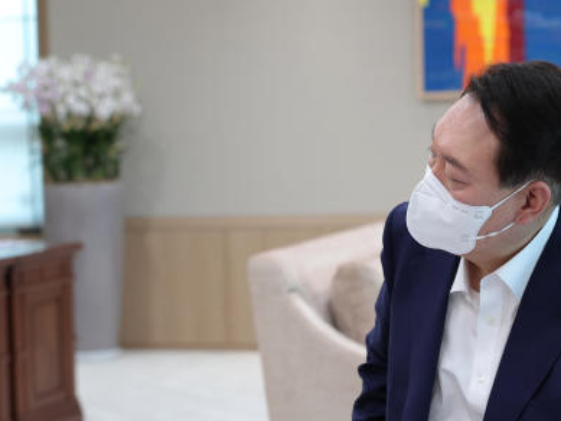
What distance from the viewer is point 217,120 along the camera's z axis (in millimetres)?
8799

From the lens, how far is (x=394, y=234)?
237cm

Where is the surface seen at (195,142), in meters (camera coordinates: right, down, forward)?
(-0.50, -0.40, 8.82)

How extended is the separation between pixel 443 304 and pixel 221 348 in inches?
261

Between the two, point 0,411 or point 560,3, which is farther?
point 560,3

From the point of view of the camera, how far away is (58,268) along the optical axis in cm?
640

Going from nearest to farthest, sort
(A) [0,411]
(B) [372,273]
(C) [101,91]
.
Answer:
(B) [372,273] < (A) [0,411] < (C) [101,91]

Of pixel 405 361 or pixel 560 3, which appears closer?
pixel 405 361

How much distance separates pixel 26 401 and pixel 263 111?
3124 mm

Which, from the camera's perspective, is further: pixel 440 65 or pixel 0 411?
pixel 440 65

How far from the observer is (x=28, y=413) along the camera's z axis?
20.0ft

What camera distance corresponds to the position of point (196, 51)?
882 centimetres

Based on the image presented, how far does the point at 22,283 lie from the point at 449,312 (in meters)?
4.02

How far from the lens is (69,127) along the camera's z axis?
27.1 ft

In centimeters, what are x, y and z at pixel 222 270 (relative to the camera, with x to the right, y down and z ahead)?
(-34, 35, 879)

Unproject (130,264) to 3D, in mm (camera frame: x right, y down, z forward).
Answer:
(-889, 320, 8904)

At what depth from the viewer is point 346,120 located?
8621 mm

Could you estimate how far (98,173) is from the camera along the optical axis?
8.41 metres

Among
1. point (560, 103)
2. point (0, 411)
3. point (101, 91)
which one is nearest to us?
point (560, 103)

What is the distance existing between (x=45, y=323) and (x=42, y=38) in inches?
123

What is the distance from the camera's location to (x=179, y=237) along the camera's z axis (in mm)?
8839

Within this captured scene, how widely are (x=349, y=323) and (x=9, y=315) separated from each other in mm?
2283

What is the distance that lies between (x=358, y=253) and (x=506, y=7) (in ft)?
12.8
